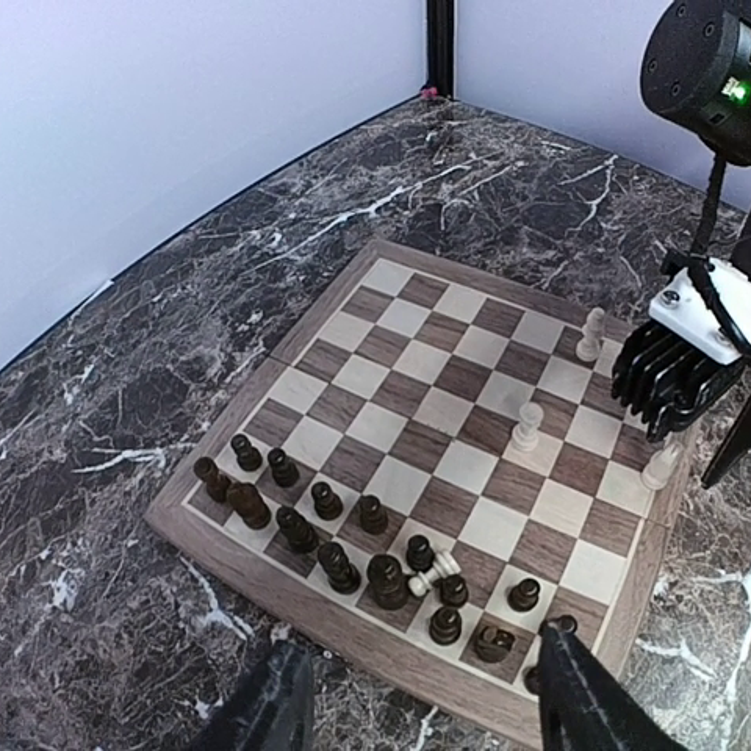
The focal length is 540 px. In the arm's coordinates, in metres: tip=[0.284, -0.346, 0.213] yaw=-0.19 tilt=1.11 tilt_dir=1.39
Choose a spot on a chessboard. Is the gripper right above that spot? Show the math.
Chessboard: at (393, 391)
Spot straight below the gripper: (433, 719)
Gap right in the picture ≈ -0.022 m
Gap up in the picture ≈ 0.197 m
Picture right, in the arm's axes = (cos(yaw), sin(yaw)) = (cos(-0.19), sin(-0.19)) = (0.982, -0.189)
Picture up, in the arm's axes = (-sin(yaw), cos(yaw)) = (0.189, 0.982)
Move = gap right × picture right + gap up × picture up = -0.022 × (0.982, -0.189) + 0.197 × (0.189, 0.982) = (0.016, 0.198) m
New position = tip + move = (0.284, -0.346) + (0.016, 0.198) = (0.300, -0.148) m
Distance to move = √(0.016² + 0.198²) = 0.199 m
Lined up (within 0.02 m)? 0.199 ≥ 0.02, so no
